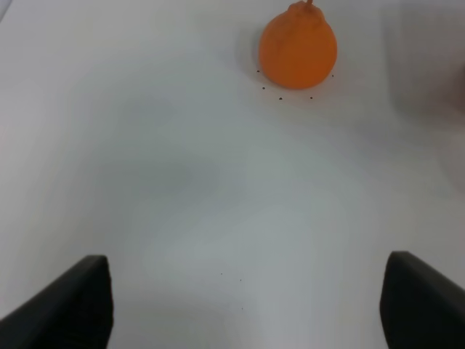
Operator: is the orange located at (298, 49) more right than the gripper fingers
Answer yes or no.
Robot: Yes
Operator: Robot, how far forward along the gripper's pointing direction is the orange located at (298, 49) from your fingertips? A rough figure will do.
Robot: 13 inches
